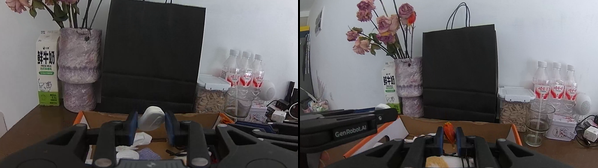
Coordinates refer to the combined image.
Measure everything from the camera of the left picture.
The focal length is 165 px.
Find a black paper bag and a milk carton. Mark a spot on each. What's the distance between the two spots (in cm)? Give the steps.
Black paper bag: pixel (153, 56), depth ≈ 42.8 cm
Milk carton: pixel (46, 67), depth ≈ 42.5 cm
Offset across the image ≈ 32.4 cm
Depth offset = 42.8 - 42.5 = 0.3 cm
Straight-line distance = √(offset across the image² + depth offset²) = √(32.4² + 0.3²) = 32.4 cm
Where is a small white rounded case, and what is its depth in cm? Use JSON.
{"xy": [152, 120], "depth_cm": 14.4}
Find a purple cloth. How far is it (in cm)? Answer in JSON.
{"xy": [148, 153], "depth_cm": 30.1}
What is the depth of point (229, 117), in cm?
42.0
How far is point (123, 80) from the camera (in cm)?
43.6
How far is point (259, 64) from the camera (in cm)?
53.3
